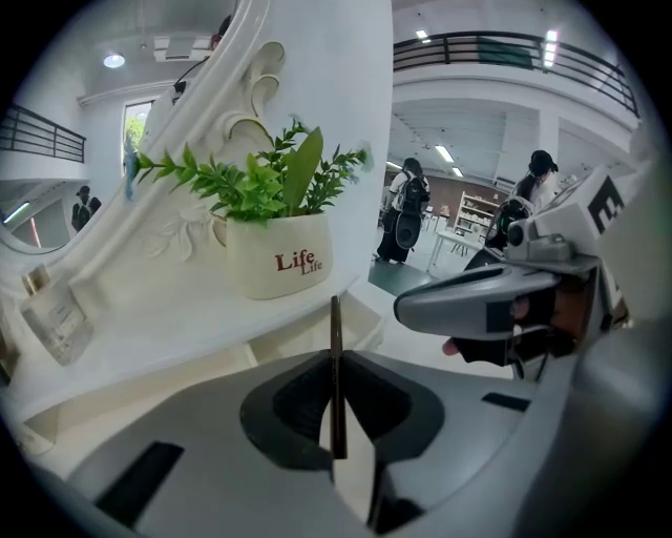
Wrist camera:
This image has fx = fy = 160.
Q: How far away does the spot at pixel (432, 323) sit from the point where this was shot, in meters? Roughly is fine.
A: ~0.09 m
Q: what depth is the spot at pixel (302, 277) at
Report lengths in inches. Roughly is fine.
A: ~6 in
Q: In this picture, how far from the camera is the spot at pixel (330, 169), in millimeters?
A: ~154 mm
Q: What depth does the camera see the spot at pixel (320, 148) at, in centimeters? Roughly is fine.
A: ~13 cm
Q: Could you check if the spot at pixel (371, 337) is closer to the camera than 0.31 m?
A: Yep
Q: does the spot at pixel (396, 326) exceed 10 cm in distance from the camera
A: Yep
